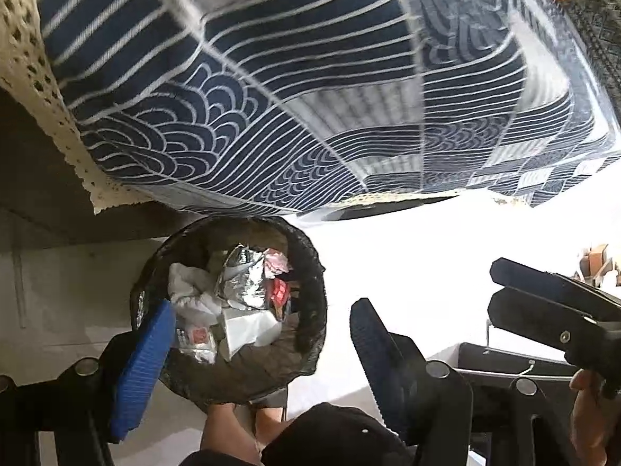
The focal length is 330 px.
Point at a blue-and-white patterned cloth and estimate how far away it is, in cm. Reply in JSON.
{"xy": [258, 41], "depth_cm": 10.7}
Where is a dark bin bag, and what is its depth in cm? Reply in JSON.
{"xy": [255, 371], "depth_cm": 42.1}
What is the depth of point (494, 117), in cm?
18.2
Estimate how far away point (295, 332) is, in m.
0.44
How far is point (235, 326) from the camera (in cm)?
43.3
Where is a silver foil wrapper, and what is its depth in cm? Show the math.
Pixel: (241, 283)
Edge pixels: (241, 245), (241, 308)
Apparent size = 308 − 245 = 63 px
Physical size ≈ 8.6 cm
Distance from the camera = focal length × physical size ÷ apparent size = 330 × 8.6 ÷ 63 = 45.0 cm
